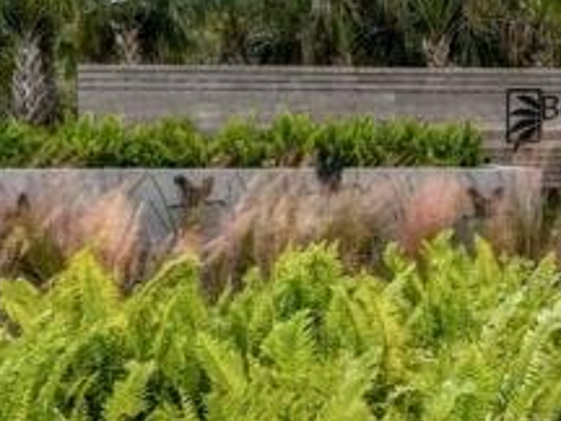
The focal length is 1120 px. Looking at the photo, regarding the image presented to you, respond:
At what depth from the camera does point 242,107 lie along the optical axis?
14.9 metres

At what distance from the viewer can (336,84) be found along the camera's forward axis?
1499cm

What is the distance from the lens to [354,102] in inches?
590

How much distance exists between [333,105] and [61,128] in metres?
6.59

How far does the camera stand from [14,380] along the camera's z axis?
5.85ft

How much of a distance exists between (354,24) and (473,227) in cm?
1167

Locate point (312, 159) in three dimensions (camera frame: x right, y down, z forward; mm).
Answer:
(245, -382, 8334)

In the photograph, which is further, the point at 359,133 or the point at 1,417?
the point at 359,133

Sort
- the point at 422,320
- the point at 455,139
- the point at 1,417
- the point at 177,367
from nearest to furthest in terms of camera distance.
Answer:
the point at 1,417 < the point at 177,367 < the point at 422,320 < the point at 455,139

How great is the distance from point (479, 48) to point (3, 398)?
16668mm

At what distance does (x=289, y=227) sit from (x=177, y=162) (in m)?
3.12

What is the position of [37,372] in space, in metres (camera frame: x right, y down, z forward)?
(-0.40, 0.27, 1.90)

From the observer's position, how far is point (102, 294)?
8.86 ft

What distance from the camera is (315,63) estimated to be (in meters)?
18.0

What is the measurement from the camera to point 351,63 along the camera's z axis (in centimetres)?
1799

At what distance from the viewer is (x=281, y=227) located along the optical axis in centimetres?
522

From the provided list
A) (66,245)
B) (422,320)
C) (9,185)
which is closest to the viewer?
(422,320)

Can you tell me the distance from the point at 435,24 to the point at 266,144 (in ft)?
31.4

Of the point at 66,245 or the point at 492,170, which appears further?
the point at 492,170

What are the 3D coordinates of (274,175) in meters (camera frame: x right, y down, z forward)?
(-0.04, -0.25, 7.75)

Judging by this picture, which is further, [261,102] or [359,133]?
[261,102]

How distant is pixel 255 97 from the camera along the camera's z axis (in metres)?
14.9

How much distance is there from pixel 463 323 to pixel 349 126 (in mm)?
6531
